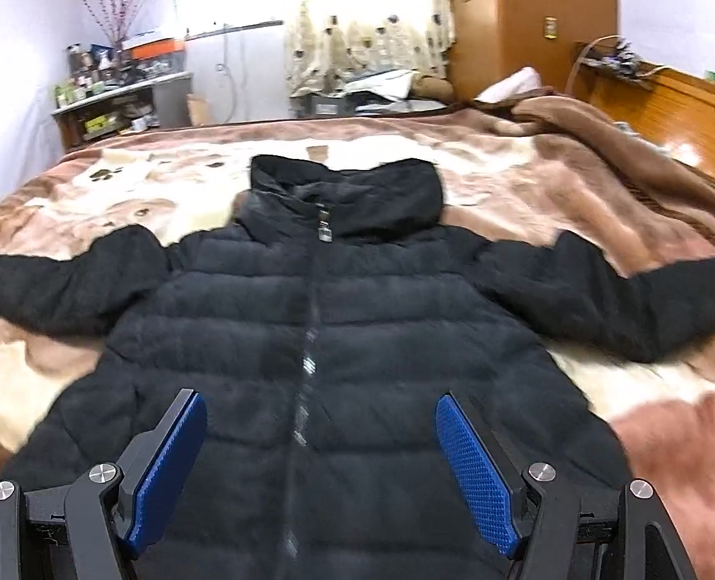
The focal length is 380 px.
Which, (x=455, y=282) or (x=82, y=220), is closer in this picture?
(x=455, y=282)

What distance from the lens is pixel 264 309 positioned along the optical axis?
1.324 feet

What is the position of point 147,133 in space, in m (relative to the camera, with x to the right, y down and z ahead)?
(-0.796, -0.616, 1.219)

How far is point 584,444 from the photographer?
239mm

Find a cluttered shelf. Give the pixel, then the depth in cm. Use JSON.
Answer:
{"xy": [105, 89], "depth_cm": 157.4}

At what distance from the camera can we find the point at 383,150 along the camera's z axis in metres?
0.94

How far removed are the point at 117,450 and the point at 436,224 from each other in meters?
0.47

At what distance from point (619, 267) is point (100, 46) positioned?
2.63 m

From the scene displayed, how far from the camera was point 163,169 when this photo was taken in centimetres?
90.8

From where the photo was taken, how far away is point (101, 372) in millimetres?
308

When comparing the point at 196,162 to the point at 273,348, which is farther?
the point at 196,162

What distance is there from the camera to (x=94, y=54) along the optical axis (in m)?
1.55

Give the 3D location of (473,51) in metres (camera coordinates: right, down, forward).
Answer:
(0.535, -1.048, 1.384)

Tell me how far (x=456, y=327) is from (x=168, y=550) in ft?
1.06

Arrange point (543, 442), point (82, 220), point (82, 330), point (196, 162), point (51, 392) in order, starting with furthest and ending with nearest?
1. point (196, 162)
2. point (82, 220)
3. point (82, 330)
4. point (51, 392)
5. point (543, 442)

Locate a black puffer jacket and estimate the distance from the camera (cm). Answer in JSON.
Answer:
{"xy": [322, 353], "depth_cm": 35.9}

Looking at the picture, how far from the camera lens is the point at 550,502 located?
6.4 cm

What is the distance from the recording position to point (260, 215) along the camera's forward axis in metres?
0.53

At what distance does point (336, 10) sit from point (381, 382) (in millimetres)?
2014
